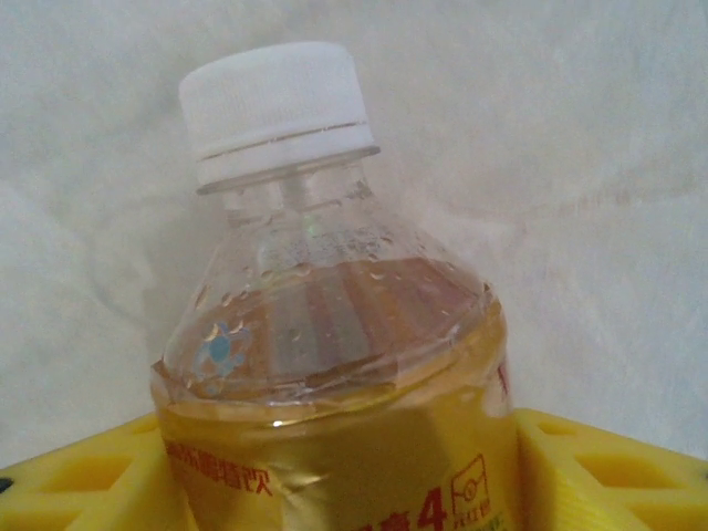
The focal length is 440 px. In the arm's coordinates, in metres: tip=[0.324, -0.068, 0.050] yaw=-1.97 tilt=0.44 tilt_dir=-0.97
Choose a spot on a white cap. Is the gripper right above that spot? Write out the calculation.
White cap: at (271, 107)
Spot straight below the gripper: (355, 430)
Offset right in the picture: about -0.016 m
Offset up in the picture: about 0.065 m
Picture right, in the arm's axes = (cos(yaw), sin(yaw)) = (cos(-1.97), sin(-1.97)) = (-0.389, -0.921)
Picture up, in the arm's axes = (-sin(yaw), cos(yaw)) = (0.921, -0.389)
Move = offset right * picture right + offset up * picture up = -0.016 * (-0.389, -0.921) + 0.065 * (0.921, -0.389) = (0.066, -0.011) m
Target = tip + move = (0.324, -0.068) + (0.066, -0.011) = (0.390, -0.079) m
Length of the move = sqrt(0.066^2 + (-0.011)^2) = 0.067 m
Lined up (within 0.02 m)? 0.067 >= 0.02, so no
